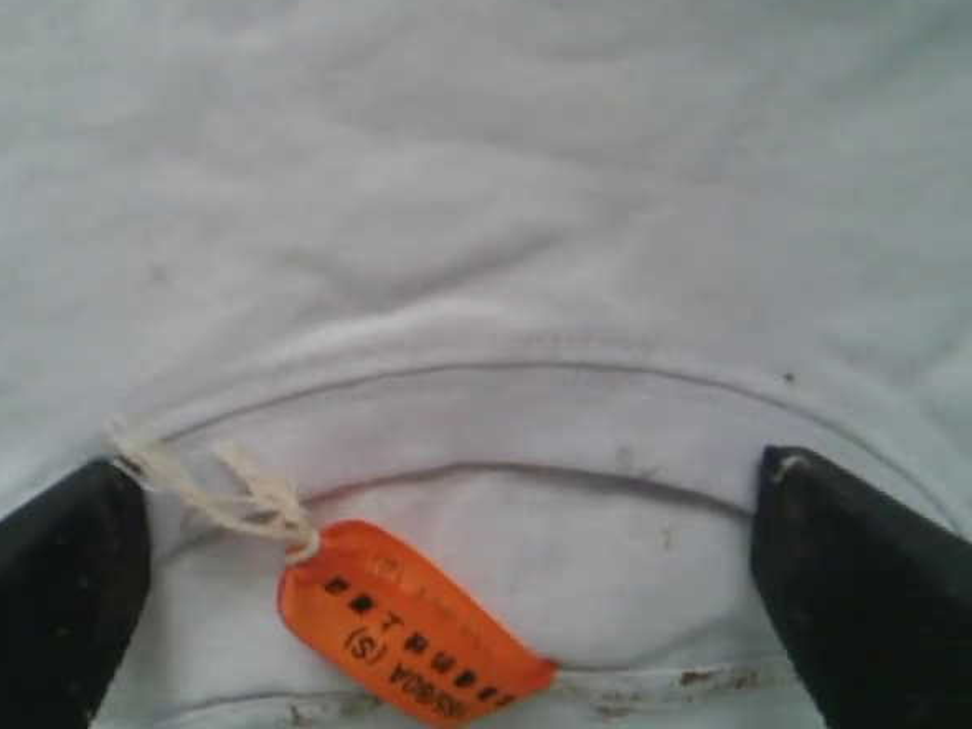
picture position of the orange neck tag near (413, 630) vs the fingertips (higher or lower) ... Lower.
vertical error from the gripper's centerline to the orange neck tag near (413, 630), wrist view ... 0.013 m down.
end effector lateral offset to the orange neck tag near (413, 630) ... 0.005 m left.
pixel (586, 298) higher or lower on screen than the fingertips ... Higher.
